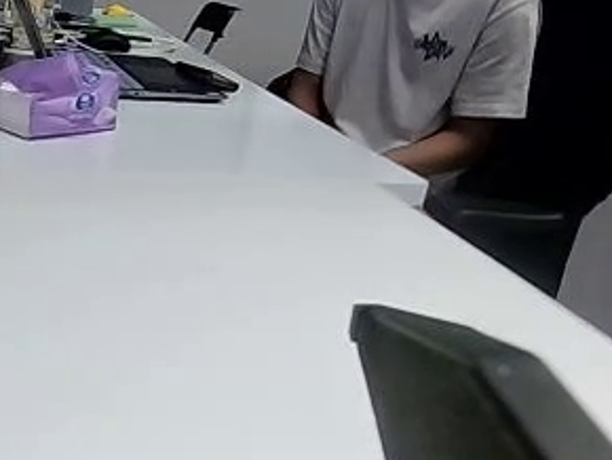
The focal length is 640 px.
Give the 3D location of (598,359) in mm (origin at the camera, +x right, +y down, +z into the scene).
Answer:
(148, 69, 368)

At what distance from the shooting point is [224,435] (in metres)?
0.242

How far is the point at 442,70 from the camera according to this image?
106.8 cm

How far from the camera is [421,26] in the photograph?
3.500ft

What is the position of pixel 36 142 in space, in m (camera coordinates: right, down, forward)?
(-0.223, -0.075, 0.512)

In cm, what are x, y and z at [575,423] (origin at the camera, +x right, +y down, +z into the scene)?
(2.5, 1.9, 6.7)

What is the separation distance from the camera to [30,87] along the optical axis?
1.707ft

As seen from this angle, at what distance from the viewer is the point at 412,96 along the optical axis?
3.540 feet

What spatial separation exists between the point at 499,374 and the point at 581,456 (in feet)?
0.036

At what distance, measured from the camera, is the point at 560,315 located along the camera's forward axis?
0.410 metres

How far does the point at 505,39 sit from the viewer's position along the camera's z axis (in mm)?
1051

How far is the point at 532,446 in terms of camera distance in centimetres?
6.4

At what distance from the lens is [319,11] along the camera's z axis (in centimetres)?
116.6
